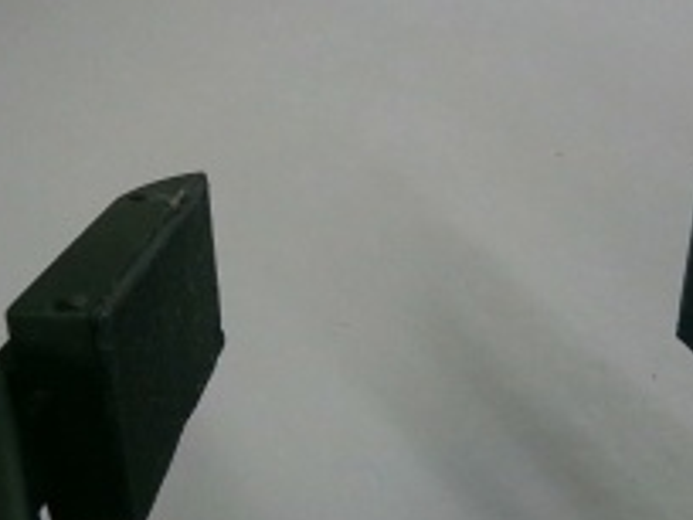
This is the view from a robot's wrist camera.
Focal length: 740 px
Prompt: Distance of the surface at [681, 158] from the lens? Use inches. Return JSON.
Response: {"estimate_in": 6.8}

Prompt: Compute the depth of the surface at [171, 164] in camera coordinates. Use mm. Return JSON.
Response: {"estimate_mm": 198}

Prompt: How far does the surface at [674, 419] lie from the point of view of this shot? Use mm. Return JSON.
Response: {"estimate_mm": 145}

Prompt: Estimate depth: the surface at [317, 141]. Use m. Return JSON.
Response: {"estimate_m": 0.194}

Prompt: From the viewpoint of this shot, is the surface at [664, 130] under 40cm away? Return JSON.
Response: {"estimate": true}

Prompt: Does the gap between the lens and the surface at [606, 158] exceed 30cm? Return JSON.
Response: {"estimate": false}

